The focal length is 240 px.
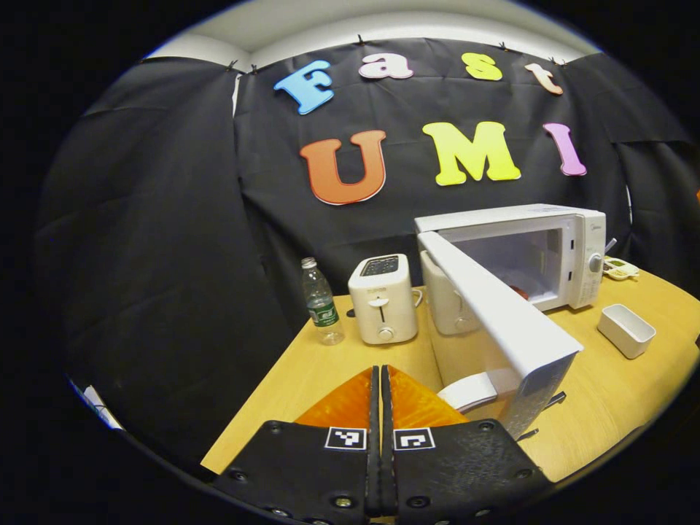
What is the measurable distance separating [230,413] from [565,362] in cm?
91.3

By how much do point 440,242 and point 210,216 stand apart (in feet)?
2.23

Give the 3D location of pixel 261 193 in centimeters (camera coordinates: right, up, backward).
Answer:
(-32.5, 27.6, -76.3)

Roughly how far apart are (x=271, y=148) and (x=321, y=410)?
903 mm

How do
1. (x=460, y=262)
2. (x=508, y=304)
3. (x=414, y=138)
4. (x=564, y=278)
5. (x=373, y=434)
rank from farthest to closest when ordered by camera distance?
(x=414, y=138)
(x=564, y=278)
(x=460, y=262)
(x=508, y=304)
(x=373, y=434)

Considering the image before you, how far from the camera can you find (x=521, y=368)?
0.07 meters

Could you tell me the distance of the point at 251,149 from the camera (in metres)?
0.73

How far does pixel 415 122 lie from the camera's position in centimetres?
69.0

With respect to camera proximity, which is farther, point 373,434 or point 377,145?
point 377,145

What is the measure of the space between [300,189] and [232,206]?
247mm

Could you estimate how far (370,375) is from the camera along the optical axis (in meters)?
0.12

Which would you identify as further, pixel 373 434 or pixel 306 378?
pixel 306 378

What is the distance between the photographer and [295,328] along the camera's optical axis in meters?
0.89

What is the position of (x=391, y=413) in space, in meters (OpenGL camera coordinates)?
(0.015, -0.075, -0.081)

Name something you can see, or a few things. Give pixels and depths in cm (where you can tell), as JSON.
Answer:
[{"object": "white two-slot toaster", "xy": [383, 299], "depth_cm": 41.2}, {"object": "clear plastic water bottle", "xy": [321, 301]}]

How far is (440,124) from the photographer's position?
2.222 feet

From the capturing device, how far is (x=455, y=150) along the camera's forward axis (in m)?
0.69

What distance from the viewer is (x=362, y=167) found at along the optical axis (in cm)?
74.8
